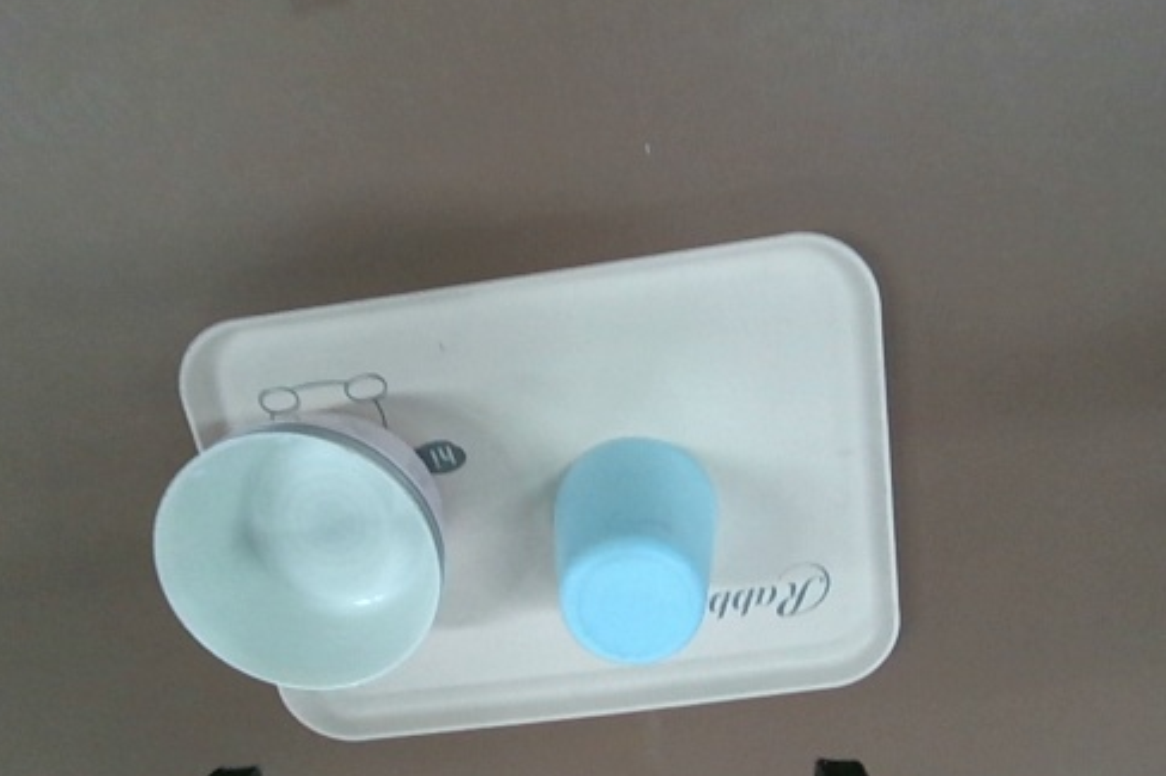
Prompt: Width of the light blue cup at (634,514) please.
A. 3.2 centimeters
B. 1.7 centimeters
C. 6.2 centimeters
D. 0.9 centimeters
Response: C

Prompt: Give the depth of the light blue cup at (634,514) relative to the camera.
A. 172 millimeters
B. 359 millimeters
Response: B

